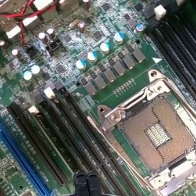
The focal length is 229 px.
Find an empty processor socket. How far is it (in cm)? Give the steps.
Pixel: (159, 134)
Edges: (139, 108), (176, 161)
Apparent span = √((176 - 139)² + (161 - 108)²) = 65 px
Actual span ≈ 5.8 cm
Distance from the camera = focal length × actual span / apparent span = 229 × 5.8 / 65 = 20.4 cm
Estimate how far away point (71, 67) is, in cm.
21.4
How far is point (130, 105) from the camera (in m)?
0.205
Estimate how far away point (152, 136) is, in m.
0.207
